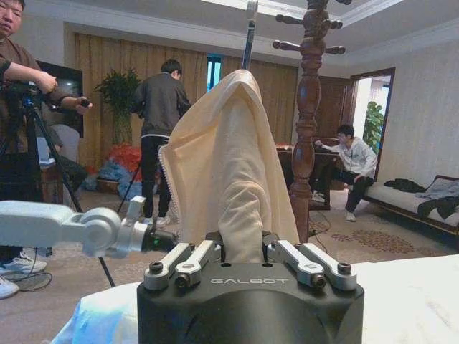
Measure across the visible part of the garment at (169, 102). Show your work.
True size ≈ 46.3 cm
Edges: (141, 113), (185, 96)
Size in pixels = √((185 - 141)² + (113 - 96)²) = 47 px
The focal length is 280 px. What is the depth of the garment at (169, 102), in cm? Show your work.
Distance = focal length × true size / size in pixels = 280 × 46.3 / 47 = 275.8 cm
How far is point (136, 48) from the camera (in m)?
4.477
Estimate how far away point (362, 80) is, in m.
4.915
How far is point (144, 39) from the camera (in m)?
4.221
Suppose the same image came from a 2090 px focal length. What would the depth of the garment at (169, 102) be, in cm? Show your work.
Distance = focal length × true size / size in pixels = 2090 × 46.3 / 47 = 2058.9 cm
